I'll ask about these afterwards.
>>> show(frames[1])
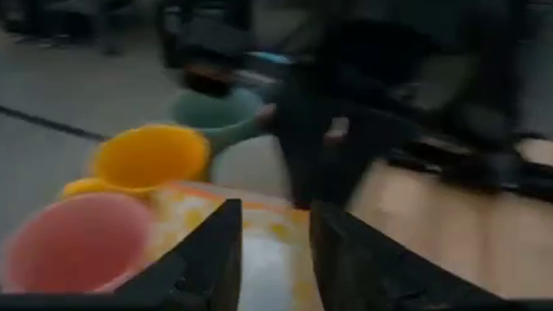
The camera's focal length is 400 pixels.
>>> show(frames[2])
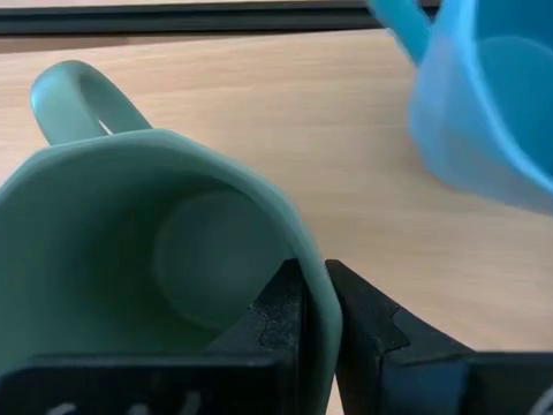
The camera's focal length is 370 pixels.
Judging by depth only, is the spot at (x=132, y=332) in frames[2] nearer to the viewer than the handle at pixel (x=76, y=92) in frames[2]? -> no
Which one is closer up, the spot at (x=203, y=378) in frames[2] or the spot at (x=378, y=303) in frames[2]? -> the spot at (x=203, y=378) in frames[2]
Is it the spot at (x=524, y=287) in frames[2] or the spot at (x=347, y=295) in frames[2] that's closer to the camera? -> the spot at (x=347, y=295) in frames[2]
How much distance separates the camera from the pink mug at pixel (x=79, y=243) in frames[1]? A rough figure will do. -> 0.26 meters
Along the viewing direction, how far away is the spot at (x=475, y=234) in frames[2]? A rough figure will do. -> 0.17 meters
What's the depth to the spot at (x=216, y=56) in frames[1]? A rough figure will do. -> 0.20 meters
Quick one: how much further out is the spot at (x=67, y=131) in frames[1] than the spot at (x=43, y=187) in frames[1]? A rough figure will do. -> 0.44 meters
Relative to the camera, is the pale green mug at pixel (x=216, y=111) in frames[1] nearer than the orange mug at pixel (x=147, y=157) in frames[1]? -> no
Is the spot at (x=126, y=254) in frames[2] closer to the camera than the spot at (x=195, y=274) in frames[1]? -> no
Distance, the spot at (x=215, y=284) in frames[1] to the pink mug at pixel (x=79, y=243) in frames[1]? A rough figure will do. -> 0.23 meters
